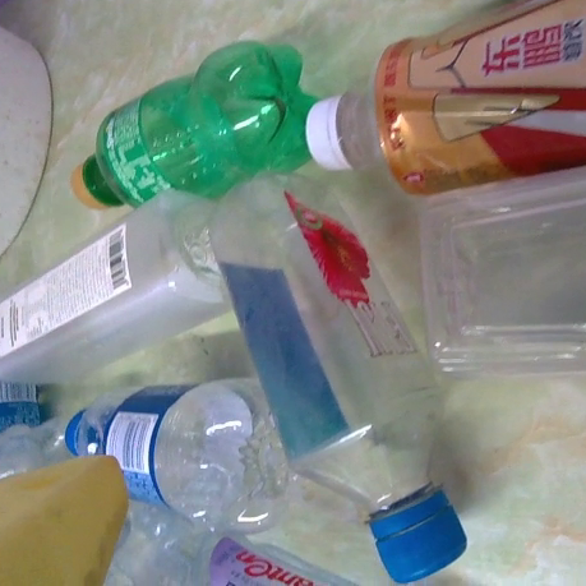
Side to side, the width of the glossy green plastic bottle is about 5.7 cm.
The depth of the glossy green plastic bottle is 21.9 cm.
